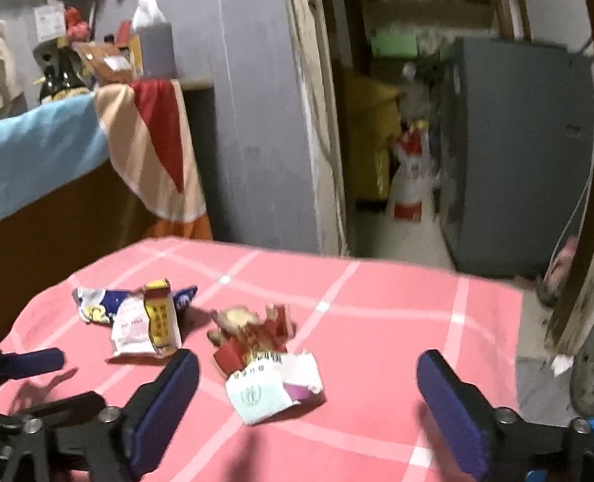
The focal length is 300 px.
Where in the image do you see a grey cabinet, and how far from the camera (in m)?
(515, 152), 0.728 m

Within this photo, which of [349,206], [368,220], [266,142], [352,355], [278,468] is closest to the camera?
[278,468]

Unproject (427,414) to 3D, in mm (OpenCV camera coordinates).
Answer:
(64, 84, 121)

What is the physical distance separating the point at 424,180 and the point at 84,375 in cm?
151.2

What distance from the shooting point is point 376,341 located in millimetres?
186

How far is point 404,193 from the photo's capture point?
1.442 metres

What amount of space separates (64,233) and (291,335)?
14.06 inches

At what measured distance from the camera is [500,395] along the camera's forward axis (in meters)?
0.129

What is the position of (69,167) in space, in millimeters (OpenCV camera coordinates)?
(-315, -110, 325)

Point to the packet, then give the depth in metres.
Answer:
(145, 330), 0.201 metres

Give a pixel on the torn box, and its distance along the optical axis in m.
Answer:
(268,389), 0.151 m

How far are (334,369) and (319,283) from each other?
102 millimetres

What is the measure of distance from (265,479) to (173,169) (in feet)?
1.711

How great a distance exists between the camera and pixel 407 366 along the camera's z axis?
0.511 feet

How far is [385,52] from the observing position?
4.437ft

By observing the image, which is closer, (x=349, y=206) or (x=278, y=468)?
(x=278, y=468)

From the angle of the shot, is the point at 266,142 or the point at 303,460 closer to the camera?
the point at 303,460

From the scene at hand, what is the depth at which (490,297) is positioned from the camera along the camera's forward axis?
0.662 ft

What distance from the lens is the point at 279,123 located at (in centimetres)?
60.9

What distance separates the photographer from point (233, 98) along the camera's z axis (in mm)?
611
